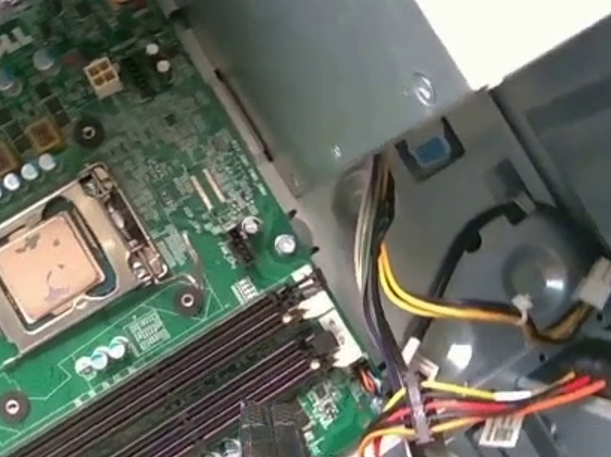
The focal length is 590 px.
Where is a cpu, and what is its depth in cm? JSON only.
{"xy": [53, 266], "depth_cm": 21.5}
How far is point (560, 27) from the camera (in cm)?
9.7
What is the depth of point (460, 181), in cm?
25.0
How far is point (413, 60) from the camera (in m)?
0.106
